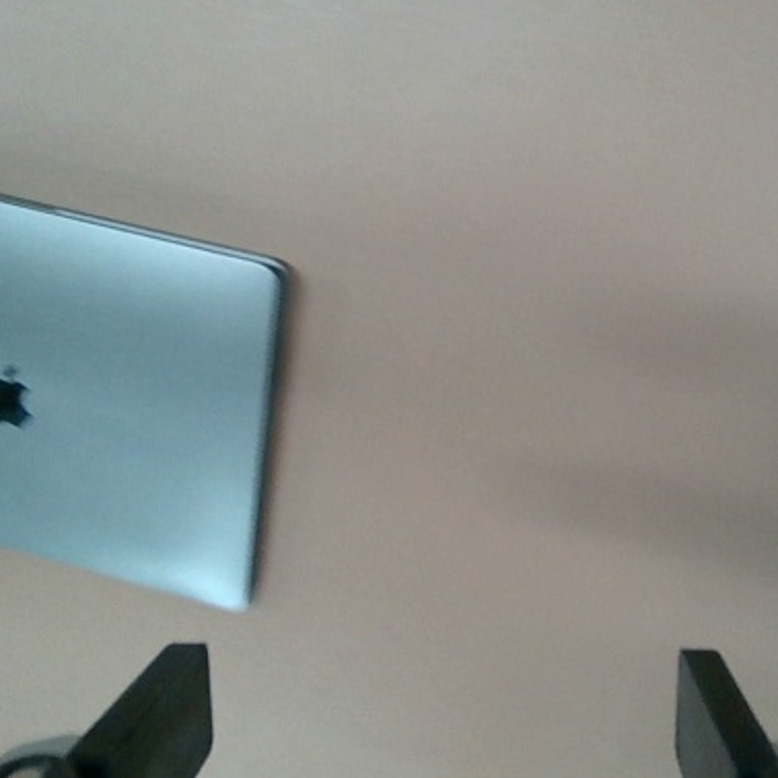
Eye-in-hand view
The arm's lateral step to align the jaws with the laptop at pixel 48,396 is 240 millimeters to the left.
The laptop at pixel 48,396 lies ahead of the gripper tips, along the gripper axis, by 283 millimeters.
